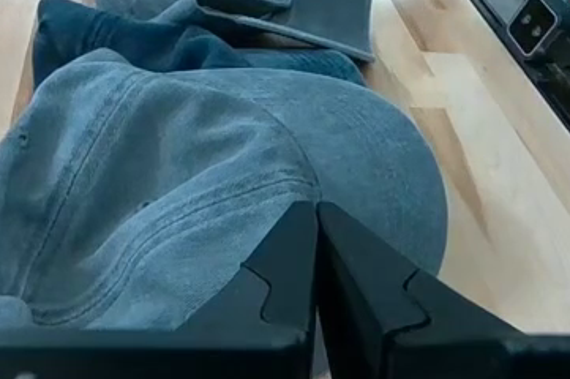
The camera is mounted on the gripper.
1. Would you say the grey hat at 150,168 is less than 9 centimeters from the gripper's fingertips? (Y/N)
N
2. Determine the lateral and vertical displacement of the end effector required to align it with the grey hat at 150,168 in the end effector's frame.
6.2 centimeters left / 2.8 centimeters down
